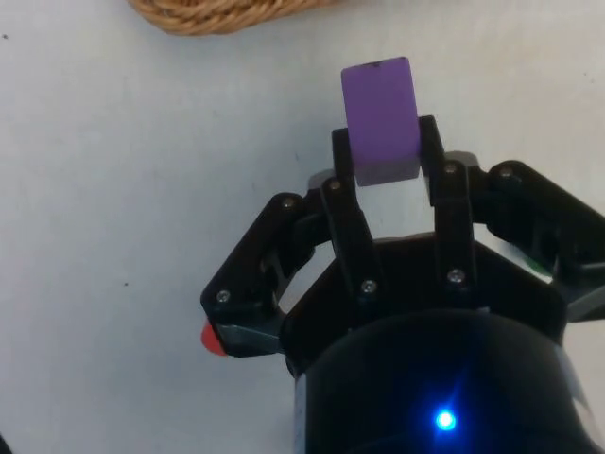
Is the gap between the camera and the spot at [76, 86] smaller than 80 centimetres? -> yes
